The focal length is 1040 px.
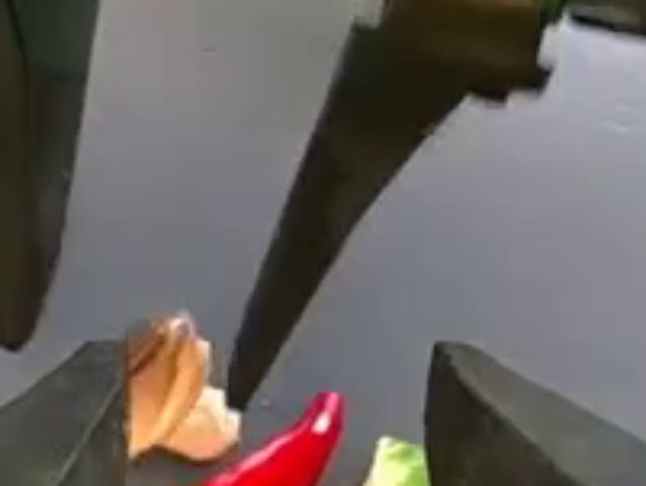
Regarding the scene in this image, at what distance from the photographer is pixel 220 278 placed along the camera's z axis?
0.742ft

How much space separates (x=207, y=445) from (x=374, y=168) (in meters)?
0.07

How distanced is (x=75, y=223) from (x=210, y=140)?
0.04 metres

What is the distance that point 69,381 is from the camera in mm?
93

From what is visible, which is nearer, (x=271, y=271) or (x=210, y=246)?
(x=271, y=271)

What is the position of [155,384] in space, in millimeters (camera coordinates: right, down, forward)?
(-31, 26, 188)

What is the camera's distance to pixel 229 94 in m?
0.26

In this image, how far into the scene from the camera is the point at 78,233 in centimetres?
22.3

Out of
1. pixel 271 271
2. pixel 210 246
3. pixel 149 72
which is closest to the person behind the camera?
pixel 271 271

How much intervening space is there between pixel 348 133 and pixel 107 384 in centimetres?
7.5

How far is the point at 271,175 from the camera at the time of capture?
0.24m

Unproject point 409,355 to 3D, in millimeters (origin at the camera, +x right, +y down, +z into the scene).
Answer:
(18, 24, 229)

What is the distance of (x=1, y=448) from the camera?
0.08 metres

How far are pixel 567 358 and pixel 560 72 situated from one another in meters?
0.09

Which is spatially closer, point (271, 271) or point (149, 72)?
point (271, 271)

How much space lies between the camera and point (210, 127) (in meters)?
0.25

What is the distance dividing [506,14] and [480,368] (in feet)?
0.23

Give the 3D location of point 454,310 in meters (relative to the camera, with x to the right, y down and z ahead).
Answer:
(0.028, 0.015, 0.238)

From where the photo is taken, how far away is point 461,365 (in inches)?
3.95

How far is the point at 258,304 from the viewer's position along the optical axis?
0.17 metres

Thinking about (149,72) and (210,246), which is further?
(149,72)

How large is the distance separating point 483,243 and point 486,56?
104 mm

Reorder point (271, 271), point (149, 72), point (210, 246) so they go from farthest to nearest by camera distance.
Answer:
point (149, 72), point (210, 246), point (271, 271)
